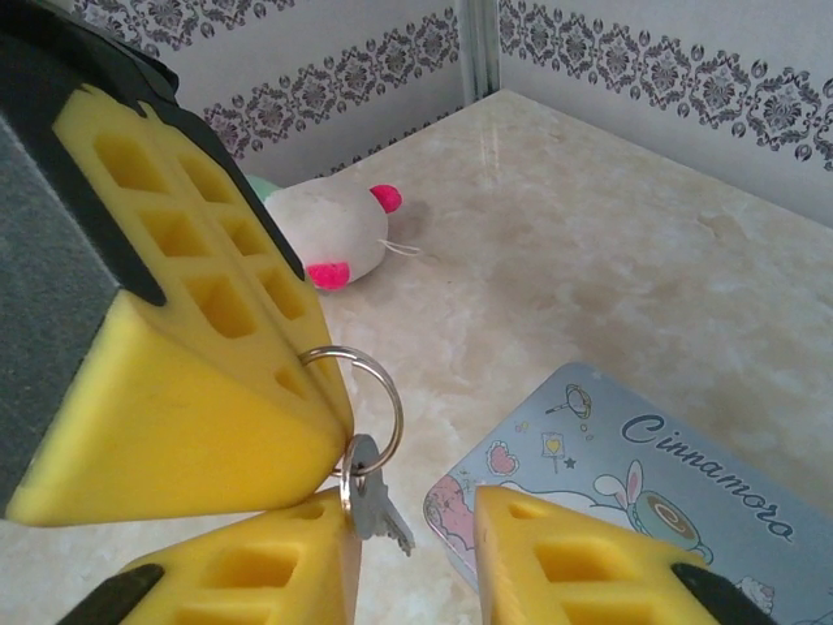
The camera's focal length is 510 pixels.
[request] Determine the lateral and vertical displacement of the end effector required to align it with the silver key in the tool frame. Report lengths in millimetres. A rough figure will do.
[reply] 9 to the left, then 7 up
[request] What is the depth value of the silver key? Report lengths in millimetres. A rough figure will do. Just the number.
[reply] 87
